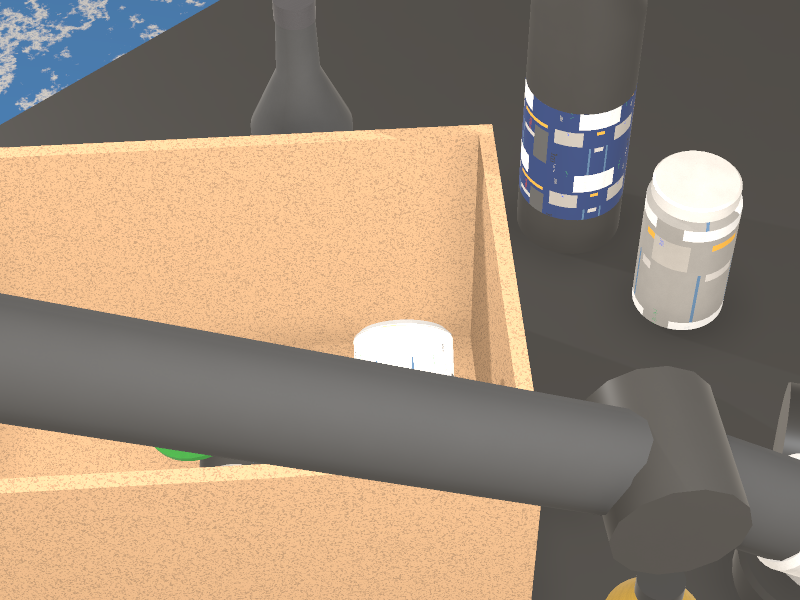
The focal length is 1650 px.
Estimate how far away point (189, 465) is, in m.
1.241
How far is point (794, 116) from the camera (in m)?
1.508
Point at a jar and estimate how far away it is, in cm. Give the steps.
Position in the image: (687, 240)
Opposite edges: (668, 328), (704, 152)
Apparent size = sqrt((704 - 668)^2 + (328 - 152)^2) = 180 px
Actual size ≈ 14.8 cm
Distance from the camera = focal length * actual size / apparent size = 1650 * 14.8 / 180 = 135.7 cm
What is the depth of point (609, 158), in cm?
132.1
